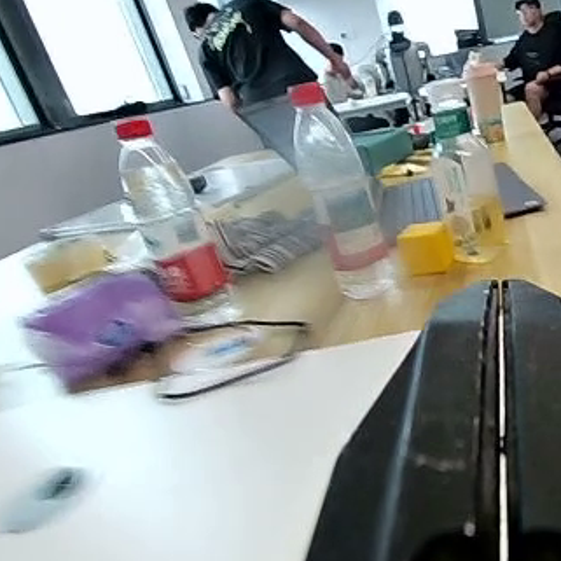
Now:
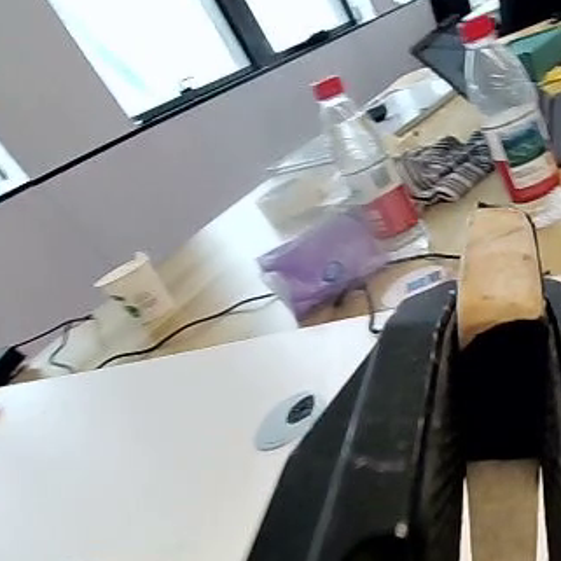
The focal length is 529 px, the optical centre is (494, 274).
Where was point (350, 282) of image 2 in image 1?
[134, 346]
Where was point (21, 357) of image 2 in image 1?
out of view
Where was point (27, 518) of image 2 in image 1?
out of view
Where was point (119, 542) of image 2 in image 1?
out of view
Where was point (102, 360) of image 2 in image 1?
out of view
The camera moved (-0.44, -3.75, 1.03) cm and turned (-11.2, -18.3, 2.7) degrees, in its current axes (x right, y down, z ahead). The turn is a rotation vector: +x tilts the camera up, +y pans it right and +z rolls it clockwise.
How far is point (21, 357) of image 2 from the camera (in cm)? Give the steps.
In image 1: out of view, so can't triangulate
Estimated depth ~ 86.7 cm
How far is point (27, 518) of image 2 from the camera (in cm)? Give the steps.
In image 1: out of view, so can't triangulate
Estimated depth ~ 46.9 cm
